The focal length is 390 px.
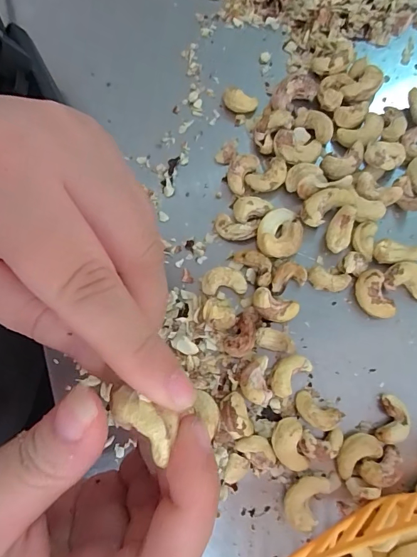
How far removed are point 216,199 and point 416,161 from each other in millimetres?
114

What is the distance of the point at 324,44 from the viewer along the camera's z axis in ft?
0.824

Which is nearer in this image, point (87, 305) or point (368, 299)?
point (87, 305)

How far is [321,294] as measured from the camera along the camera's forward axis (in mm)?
220

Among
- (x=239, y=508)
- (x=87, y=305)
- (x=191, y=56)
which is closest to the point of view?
(x=87, y=305)

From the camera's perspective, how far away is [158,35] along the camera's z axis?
262mm

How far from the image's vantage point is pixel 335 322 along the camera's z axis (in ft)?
0.707

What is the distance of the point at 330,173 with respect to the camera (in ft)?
0.745

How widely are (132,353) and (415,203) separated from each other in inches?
7.37

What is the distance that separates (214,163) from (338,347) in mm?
129

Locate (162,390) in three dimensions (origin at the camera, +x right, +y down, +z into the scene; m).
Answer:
(-0.012, 0.030, 0.102)

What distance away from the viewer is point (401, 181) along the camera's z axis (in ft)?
0.731

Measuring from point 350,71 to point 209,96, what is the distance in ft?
0.279

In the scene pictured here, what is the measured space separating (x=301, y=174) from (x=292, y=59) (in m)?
0.086

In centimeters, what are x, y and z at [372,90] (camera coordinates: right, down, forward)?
(9.6, -10.8, 23.7)

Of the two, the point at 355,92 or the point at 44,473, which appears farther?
the point at 355,92

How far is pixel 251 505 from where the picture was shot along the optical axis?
0.195 metres

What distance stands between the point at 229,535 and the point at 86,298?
163 millimetres

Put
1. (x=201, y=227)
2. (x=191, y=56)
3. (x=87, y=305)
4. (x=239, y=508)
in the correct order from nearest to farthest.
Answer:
(x=87, y=305), (x=239, y=508), (x=201, y=227), (x=191, y=56)

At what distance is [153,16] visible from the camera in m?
0.265

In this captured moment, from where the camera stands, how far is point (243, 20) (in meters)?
0.263

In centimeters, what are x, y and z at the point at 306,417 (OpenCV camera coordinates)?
(5.0, 7.1, 19.5)

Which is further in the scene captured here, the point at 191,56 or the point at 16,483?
the point at 191,56
